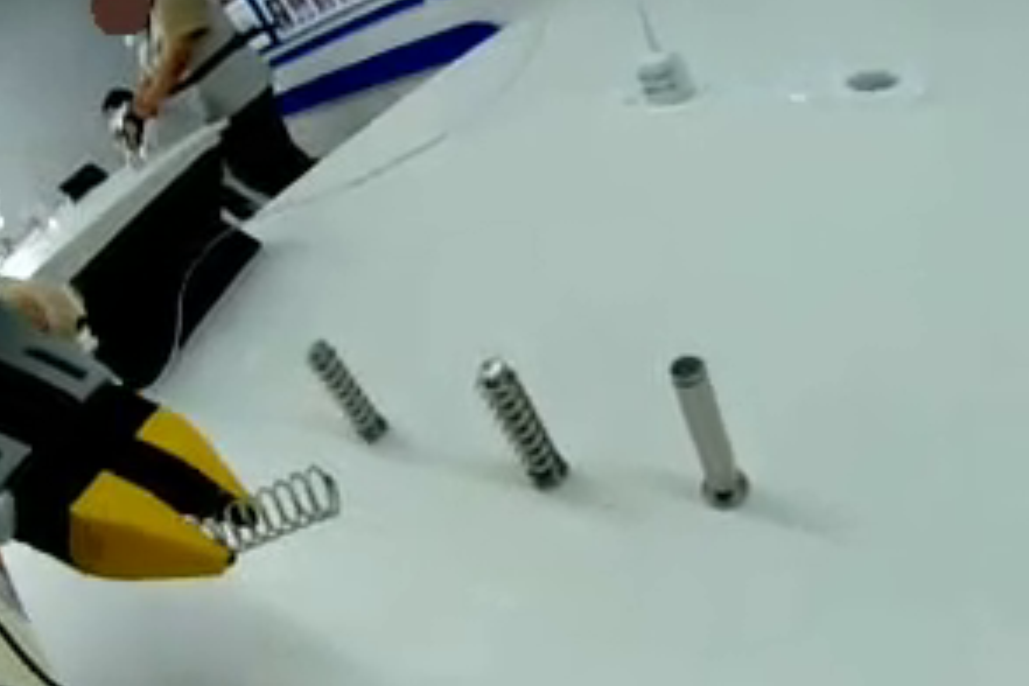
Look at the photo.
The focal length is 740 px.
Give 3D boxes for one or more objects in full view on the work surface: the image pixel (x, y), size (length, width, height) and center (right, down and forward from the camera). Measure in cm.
- metal bolt: [726, 484]; [1.3, 1.1, 5.6]; [6.5, 3.0, 23.6] cm

